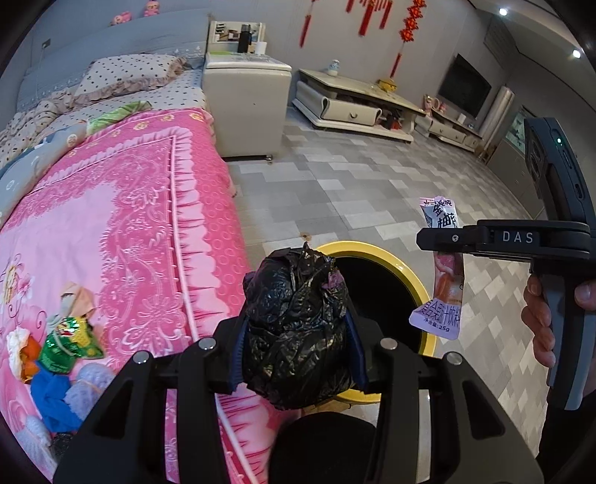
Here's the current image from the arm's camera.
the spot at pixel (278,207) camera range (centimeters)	110.9
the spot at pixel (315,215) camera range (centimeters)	112.4
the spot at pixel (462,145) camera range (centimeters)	309.9
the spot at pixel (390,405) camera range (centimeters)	4.8
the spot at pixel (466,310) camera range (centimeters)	93.7
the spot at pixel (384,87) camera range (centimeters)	209.8
